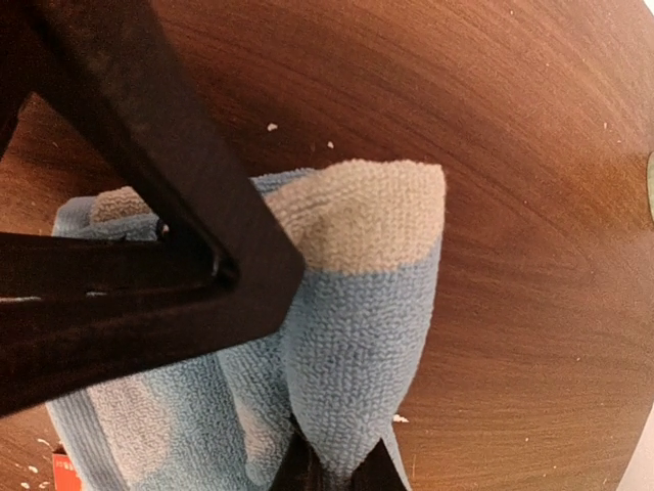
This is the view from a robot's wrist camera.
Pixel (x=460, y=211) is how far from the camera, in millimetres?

139 millimetres

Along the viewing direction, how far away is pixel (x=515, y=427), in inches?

6.2 inches

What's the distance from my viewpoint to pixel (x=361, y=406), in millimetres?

65 millimetres

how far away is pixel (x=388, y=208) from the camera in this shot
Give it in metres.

0.072 metres

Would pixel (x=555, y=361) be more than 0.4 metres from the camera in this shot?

no

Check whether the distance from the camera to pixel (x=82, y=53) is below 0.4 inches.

no

